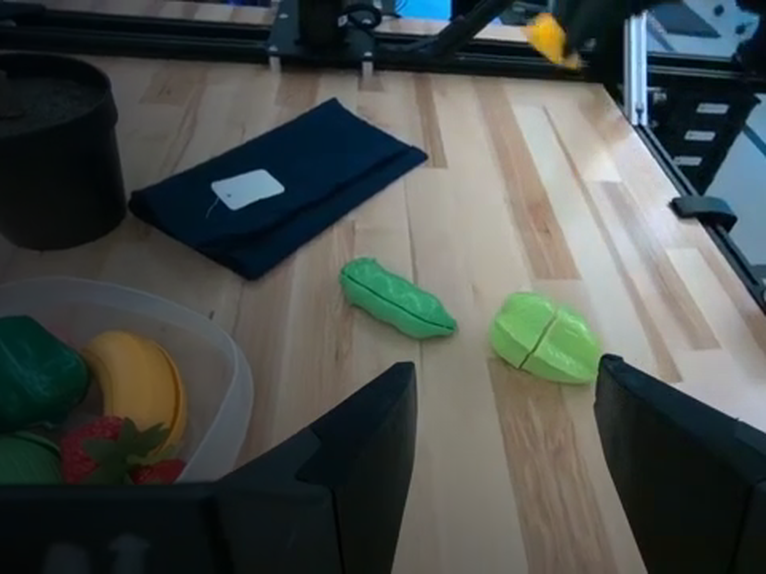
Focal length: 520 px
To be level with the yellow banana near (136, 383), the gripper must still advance 134 mm.
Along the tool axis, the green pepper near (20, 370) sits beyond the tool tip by 118 mm.
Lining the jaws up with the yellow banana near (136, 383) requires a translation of 174 mm to the left and 78 mm down.
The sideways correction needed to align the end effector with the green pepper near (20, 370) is 217 mm to the left.
